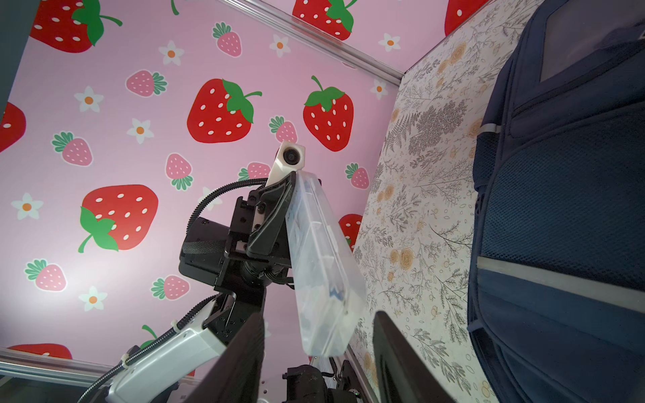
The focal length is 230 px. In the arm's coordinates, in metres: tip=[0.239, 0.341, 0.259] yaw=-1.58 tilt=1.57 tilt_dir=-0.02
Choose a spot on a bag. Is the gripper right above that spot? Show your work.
Bag: at (556, 286)
Spot straight below the gripper: (559, 394)
Offset right in the image: about 0.038 m
Offset up in the image: about 0.039 m
Image right, in the arm's axes = (cos(yaw), sin(yaw)) = (cos(-1.58), sin(-1.58)) = (-0.009, -1.000)
Image up, in the arm's axes = (-sin(yaw), cos(yaw)) = (1.000, -0.009)
Move = offset right * image right + offset up * image up = 0.038 * (-0.009, -1.000) + 0.039 * (1.000, -0.009) = (0.039, -0.038) m
New position = tip + move = (0.239, 0.341) + (0.039, -0.038) = (0.278, 0.303) m
Distance to move = sqrt(0.039^2 + (-0.038)^2) = 0.054 m
Lined up (within 0.02 m)? 0.054 >= 0.02, so no
